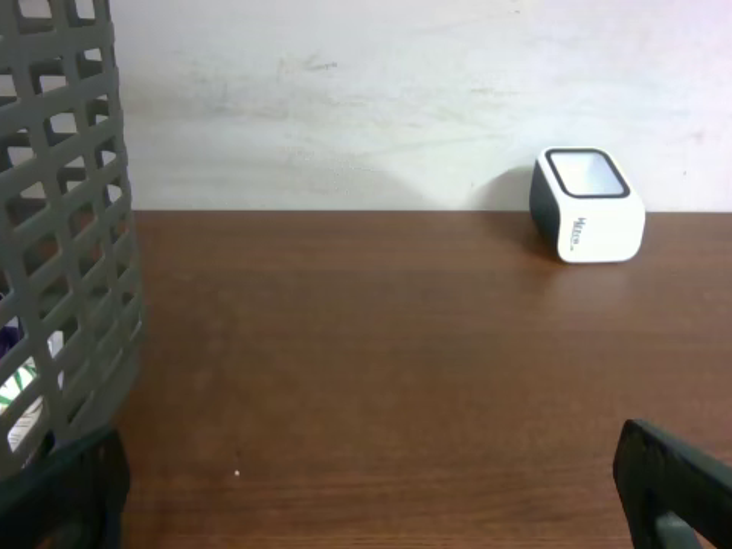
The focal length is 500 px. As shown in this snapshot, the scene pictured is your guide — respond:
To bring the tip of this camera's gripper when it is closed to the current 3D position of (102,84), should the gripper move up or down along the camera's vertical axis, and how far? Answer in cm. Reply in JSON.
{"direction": "up", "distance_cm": 13.3}

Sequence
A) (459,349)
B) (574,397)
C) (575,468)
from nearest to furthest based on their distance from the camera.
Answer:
(575,468)
(574,397)
(459,349)

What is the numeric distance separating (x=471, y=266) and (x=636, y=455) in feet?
1.422

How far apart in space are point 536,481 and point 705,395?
0.160 m

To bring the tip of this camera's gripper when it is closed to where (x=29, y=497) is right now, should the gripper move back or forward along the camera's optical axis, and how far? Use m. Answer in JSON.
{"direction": "back", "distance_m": 0.023}

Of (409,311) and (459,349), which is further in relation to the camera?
(409,311)

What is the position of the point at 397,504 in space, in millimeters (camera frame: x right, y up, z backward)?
(18, -129, -278)

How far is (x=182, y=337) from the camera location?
1.342 ft

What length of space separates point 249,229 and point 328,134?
146mm

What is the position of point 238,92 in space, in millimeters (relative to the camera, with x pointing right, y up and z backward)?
(-145, 208, -568)

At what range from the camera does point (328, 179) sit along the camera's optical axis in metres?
0.618

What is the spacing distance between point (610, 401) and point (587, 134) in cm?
36.6

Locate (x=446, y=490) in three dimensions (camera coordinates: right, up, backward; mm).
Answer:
(47, -125, -285)

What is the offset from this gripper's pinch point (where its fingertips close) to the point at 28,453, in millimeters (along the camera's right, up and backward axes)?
(-153, -47, -129)

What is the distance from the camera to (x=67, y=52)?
222 millimetres

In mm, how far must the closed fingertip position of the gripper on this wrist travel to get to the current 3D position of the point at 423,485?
215

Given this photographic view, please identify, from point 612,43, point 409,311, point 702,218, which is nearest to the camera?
point 409,311

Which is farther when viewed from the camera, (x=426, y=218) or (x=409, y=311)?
(x=426, y=218)

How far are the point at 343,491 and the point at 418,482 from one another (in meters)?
0.044

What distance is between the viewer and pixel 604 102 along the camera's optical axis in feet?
1.866

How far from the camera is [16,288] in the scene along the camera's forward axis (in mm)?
204

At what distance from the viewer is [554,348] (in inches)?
15.67

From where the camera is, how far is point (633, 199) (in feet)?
1.645

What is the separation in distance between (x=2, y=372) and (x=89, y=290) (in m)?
0.069

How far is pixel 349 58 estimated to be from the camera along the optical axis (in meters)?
0.549

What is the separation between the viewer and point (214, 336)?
1.349 ft

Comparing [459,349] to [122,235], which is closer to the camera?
[122,235]
